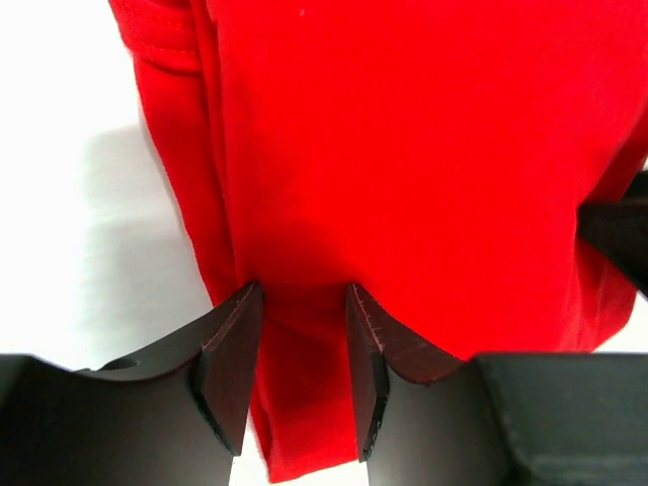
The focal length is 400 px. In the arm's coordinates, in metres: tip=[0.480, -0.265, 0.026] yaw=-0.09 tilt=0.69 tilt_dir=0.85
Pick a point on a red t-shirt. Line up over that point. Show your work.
Red t-shirt: at (405, 152)
Spot straight below the gripper: (302, 291)
Error right in the image ≈ 0.042 m
Error up in the image ≈ 0.049 m
Image right, in the arm's axes = (cos(yaw), sin(yaw)) = (cos(-0.09), sin(-0.09)) = (0.996, -0.090)
Image up, in the arm's axes = (-sin(yaw), cos(yaw)) = (0.090, 0.996)
Move = error right * image right + error up * image up = 0.042 * (0.996, -0.090) + 0.049 * (0.090, 0.996) = (0.046, 0.045) m
Target = tip + move = (0.480, -0.265) + (0.046, 0.045) = (0.526, -0.220) m
Distance to move = sqrt(0.046^2 + 0.045^2) = 0.064 m
Already lined up (within 0.02 m)? 0.064 >= 0.02, so no
